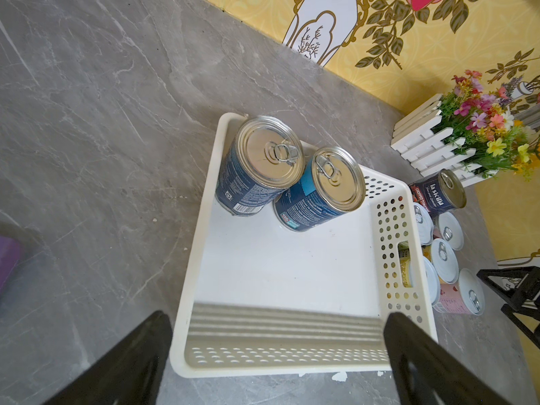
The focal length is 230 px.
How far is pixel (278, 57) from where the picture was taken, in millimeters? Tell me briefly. In this image, the depth of pixel (278, 57) is roughly 482 mm.
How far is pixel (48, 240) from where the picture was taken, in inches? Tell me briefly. In camera coordinates, pixel (48, 240) has a depth of 9 in.
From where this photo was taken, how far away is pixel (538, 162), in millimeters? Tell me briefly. In camera coordinates, pixel (538, 162) has a depth of 437 mm.
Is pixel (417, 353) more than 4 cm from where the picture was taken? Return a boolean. true
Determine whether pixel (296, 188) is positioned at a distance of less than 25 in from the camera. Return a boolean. true
